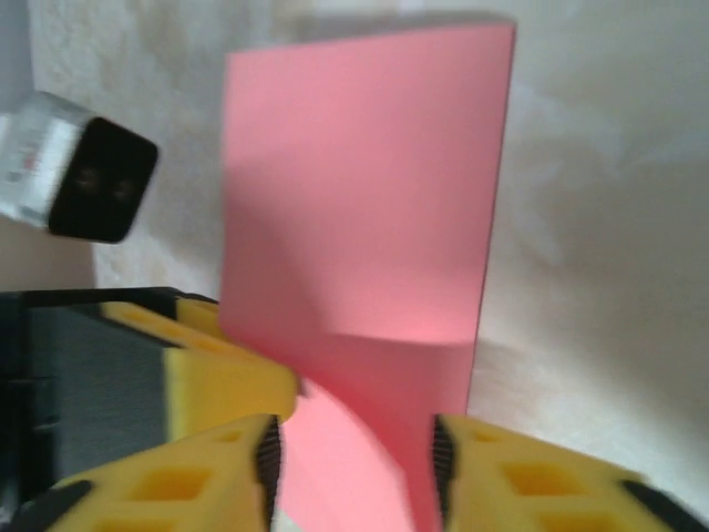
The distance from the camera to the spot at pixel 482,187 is 12.2 centimetres.
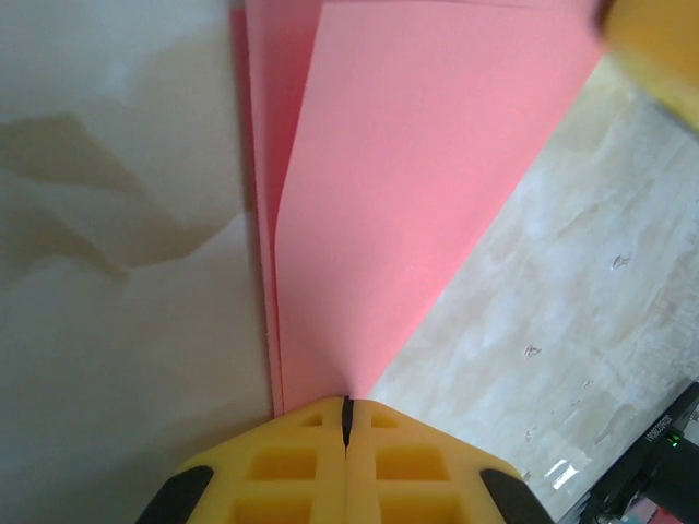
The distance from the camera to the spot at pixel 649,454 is 35.5 centimetres.
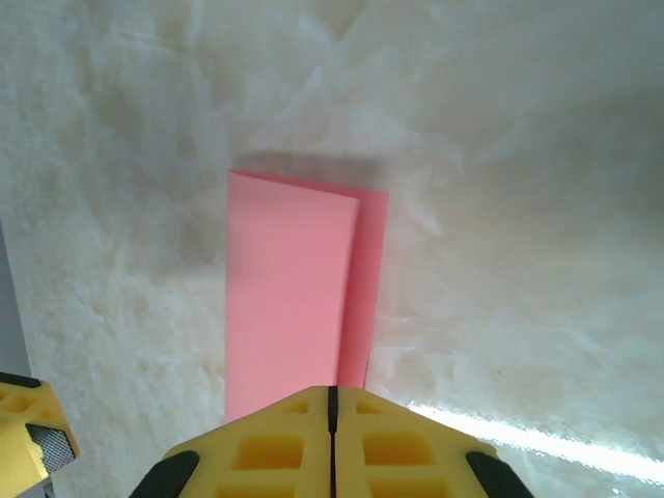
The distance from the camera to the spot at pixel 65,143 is 37.0 centimetres.
